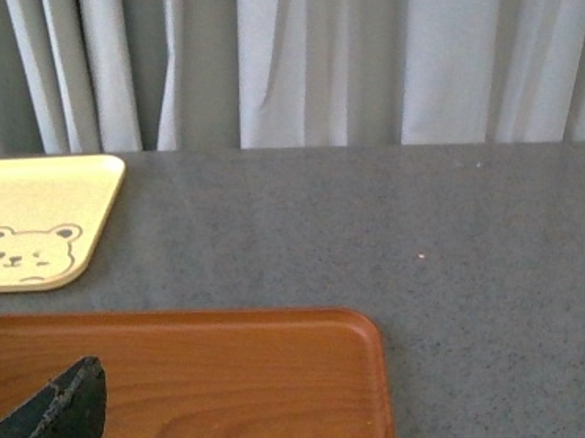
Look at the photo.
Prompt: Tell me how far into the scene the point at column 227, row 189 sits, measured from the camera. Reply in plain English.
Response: About 64.6 centimetres from the camera.

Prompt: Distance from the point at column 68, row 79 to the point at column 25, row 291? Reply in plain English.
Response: I'd say 25.9 centimetres.

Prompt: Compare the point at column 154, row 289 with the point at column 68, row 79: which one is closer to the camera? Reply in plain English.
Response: Closer: the point at column 154, row 289

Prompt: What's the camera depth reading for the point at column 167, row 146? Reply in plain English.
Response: Estimated at 72.1 centimetres.

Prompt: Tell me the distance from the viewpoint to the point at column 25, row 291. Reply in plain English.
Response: 51.3 centimetres or so.

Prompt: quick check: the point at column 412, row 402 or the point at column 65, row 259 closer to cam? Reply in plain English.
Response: The nearer one is the point at column 412, row 402.

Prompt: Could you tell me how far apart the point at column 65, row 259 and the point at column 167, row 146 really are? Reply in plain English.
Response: My estimate is 21.7 centimetres.

